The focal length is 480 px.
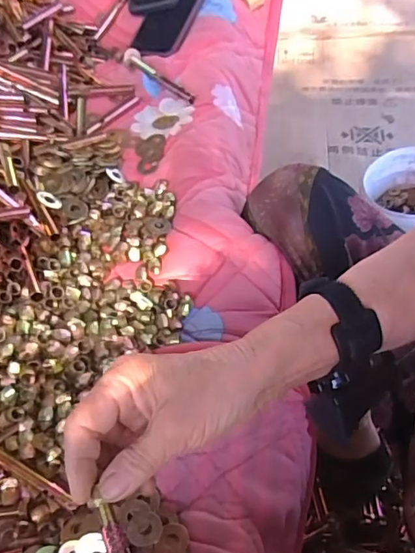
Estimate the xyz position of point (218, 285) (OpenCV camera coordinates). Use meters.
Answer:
(0.013, 0.013, 0.478)

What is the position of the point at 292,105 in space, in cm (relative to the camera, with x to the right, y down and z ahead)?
(26.4, -48.4, 153.8)

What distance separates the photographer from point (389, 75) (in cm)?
161.9

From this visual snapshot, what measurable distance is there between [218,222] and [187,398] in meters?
0.28

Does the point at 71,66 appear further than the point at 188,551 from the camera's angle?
Yes

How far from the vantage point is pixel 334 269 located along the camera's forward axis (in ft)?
1.61

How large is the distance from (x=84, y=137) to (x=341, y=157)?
0.94 meters

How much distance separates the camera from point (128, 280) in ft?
1.62

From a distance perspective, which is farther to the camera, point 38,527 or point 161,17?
point 161,17

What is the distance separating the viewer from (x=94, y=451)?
0.27 meters

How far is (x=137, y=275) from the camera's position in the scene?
1.594 ft

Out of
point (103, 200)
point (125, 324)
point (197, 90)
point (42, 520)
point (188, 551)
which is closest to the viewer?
point (188, 551)

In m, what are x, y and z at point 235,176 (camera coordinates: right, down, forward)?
(0.037, -0.112, 0.607)

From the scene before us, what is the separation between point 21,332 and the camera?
438 mm

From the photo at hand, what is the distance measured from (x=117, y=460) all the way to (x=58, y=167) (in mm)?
406

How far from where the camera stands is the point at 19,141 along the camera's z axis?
63.8cm

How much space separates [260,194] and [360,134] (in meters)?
1.06

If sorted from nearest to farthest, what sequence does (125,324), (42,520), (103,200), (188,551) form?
(188,551) < (42,520) < (125,324) < (103,200)

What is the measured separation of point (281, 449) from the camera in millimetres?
388

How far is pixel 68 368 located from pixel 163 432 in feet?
0.58

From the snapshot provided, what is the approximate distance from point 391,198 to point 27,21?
747mm

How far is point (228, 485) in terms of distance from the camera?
1.120 feet
